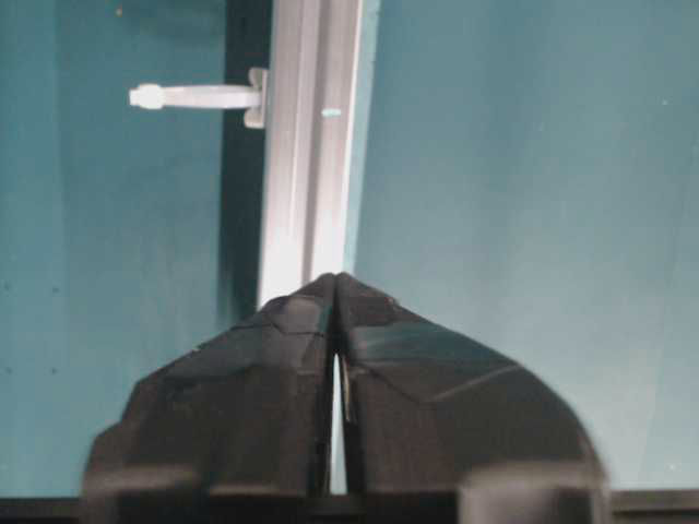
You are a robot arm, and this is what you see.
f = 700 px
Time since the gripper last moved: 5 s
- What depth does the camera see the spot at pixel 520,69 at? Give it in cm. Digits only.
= 29.5
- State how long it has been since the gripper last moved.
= It has been 5 seconds since the gripper last moved.
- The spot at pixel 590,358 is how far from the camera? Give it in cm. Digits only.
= 32.9
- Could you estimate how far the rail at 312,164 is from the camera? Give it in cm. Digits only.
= 25.1
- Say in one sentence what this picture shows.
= A dark gripper points toward a teal surface that has a pale metal rail running along it and a small white T-shaped part beside the rail.
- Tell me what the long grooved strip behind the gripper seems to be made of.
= It seems to be made of metal, probably aluminium.
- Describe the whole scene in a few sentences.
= Two dark gripper jaws reach up from the bottom of the view, their tips nearly touching. Behind them is a blue-green surface divided by a silvery grooved rail, with a white T-shaped piece to the left of the rail's upper part. The image is slightly blurry, and a dark strip runs along the bottom edge.
